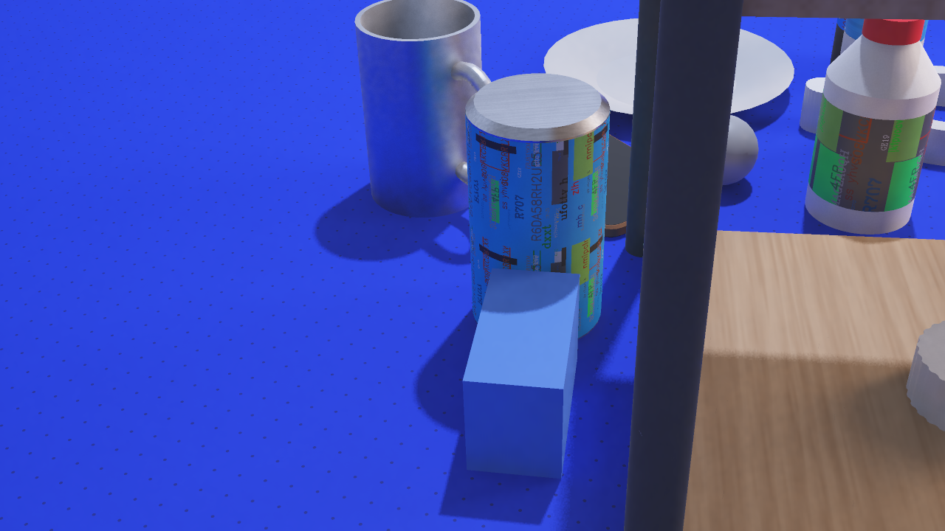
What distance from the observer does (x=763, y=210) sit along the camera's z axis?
2.085 feet

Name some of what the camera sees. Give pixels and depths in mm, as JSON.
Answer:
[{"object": "can", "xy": [538, 183], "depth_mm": 475}, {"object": "bottle", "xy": [873, 130], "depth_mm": 575}]

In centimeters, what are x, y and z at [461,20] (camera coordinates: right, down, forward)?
(-0.7, -14.4, 63.1)

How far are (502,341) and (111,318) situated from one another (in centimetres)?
23.0

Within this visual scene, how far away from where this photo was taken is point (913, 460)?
44.3 cm

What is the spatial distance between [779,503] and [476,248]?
18.2 centimetres

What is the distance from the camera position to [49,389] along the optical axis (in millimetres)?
520

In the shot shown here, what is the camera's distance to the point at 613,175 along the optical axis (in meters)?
0.659

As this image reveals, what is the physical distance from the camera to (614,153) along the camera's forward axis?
682mm

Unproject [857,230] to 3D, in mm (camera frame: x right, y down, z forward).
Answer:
(219, -20, 610)

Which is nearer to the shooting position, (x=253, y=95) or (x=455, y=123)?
(x=455, y=123)

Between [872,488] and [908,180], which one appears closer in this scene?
[872,488]

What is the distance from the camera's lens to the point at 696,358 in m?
0.312

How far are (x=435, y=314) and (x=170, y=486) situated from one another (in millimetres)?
163

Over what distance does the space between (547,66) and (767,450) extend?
15.72 inches

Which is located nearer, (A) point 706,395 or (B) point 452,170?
(A) point 706,395

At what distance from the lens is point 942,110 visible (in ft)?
2.416

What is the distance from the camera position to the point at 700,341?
31.0 cm
